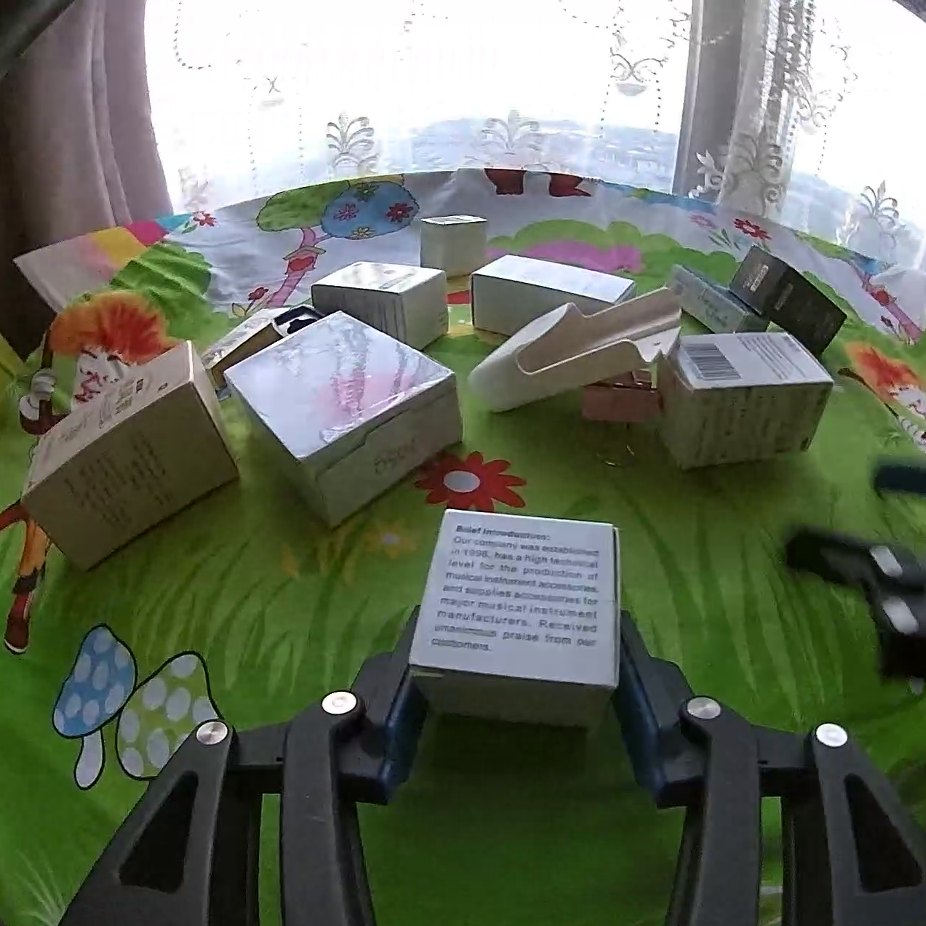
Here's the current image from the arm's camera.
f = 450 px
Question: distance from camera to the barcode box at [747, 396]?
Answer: 5.9 in

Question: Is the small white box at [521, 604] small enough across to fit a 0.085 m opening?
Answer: yes

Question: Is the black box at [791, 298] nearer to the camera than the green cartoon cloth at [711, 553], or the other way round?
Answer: the green cartoon cloth

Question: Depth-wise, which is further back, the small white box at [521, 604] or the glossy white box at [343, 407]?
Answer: the glossy white box

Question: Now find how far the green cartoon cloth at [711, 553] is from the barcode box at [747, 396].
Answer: 2.4 in

